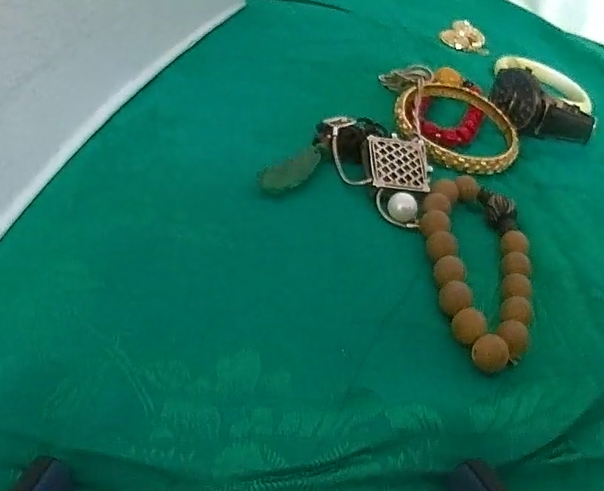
[INFO] real distance the spot at pixel x=472, y=369 to the spot at pixel x=588, y=361: 4.8 cm
[INFO] nearest to cam (the spot at pixel x=236, y=425|the spot at pixel x=474, y=325): The spot at pixel x=236, y=425
[INFO] front-most of the spot at pixel x=112, y=133, the spot at pixel x=394, y=417: The spot at pixel x=394, y=417
[INFO] the spot at pixel x=588, y=361 distance from lens: 13.1 cm
[INFO] measured distance the spot at pixel x=236, y=425 to the spot at pixel x=371, y=207: 10.0 cm
[INFO] camera-to-spot at pixel x=472, y=369 distance: 12.7 cm
[INFO] estimated depth of the spot at pixel x=371, y=207: 17.5 cm
